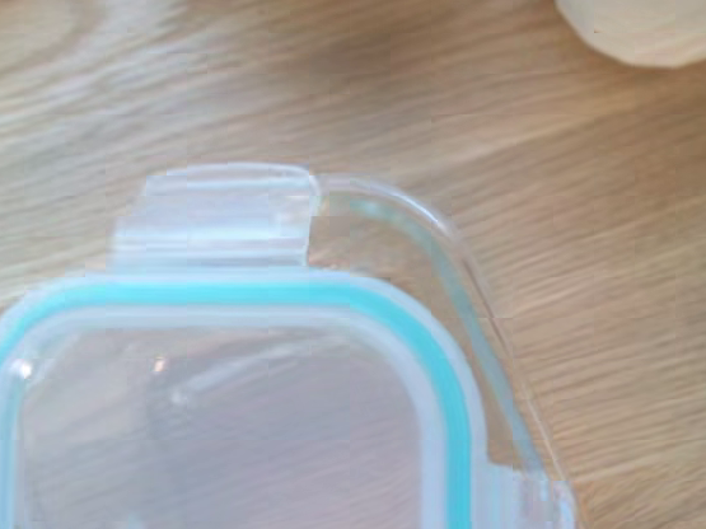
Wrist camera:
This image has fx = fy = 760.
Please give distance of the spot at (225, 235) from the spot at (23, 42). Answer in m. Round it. Roughly 0.10 metres.
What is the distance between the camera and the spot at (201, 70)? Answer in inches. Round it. Roughly 10 inches.
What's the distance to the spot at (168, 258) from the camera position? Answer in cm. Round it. Roughly 25 centimetres.
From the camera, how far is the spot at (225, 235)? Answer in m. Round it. Roughly 0.25 metres.
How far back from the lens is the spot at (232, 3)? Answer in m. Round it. Roughly 0.26 metres.
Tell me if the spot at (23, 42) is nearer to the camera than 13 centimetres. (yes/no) No.
